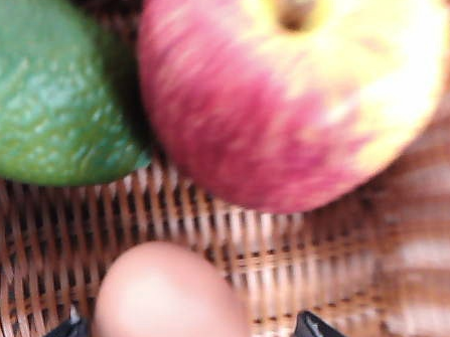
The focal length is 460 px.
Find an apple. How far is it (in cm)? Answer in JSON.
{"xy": [287, 88], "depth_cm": 8.5}
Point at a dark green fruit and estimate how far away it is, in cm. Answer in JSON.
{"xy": [12, 76], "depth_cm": 10.6}
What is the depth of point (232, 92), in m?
0.088
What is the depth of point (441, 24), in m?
0.091
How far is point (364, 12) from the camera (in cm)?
8.8
